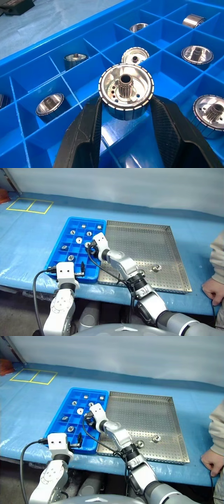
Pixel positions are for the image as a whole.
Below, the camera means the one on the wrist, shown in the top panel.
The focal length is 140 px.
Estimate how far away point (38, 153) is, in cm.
12.7
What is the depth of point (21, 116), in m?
0.142
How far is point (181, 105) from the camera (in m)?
0.150
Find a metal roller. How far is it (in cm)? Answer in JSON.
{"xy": [125, 92], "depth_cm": 9.0}
